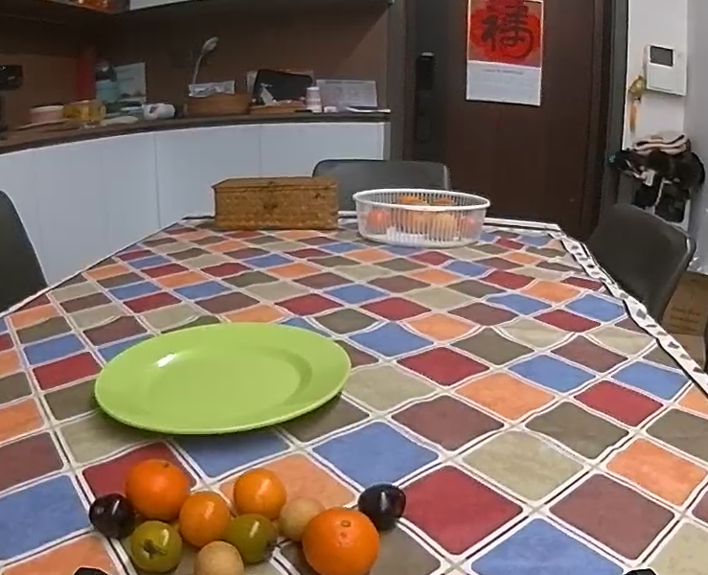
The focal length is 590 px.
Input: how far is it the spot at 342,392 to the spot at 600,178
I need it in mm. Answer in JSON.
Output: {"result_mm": 2327}
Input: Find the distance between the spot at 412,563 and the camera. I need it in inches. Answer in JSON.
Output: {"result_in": 11.7}
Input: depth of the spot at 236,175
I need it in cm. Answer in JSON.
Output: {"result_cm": 224.0}
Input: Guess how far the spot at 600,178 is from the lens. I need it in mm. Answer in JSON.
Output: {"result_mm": 2460}
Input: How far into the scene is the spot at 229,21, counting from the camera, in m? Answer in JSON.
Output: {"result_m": 2.335}
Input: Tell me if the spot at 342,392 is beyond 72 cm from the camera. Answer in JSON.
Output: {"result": false}
